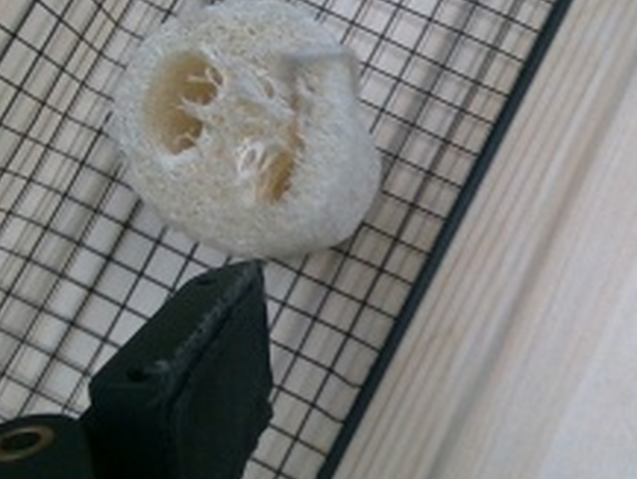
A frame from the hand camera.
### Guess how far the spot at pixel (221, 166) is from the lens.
158 mm.

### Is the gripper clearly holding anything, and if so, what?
No, nothing is clearly held.

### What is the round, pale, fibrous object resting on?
It is resting on a dark wire grid.

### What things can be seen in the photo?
A loofah slice, a dark wire rack, a pale wooden surface and part of a black gripper.

